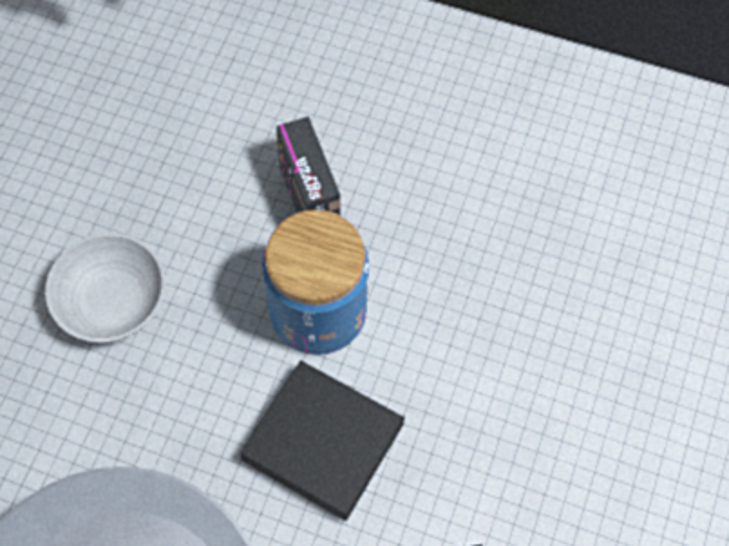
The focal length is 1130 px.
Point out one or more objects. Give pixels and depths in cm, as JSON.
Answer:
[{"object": "box", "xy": [322, 440], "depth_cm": 91.7}, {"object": "bowl", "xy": [105, 288], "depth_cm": 99.5}, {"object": "jar", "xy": [317, 281], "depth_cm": 87.7}]

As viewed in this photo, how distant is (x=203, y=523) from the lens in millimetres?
889

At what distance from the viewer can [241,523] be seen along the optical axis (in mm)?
911

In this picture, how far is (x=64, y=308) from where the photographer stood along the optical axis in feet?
3.20

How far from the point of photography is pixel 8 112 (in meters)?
1.08

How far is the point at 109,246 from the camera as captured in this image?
995mm

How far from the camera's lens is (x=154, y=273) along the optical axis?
0.99m

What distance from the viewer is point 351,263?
884 mm

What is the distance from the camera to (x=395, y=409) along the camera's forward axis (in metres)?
0.96
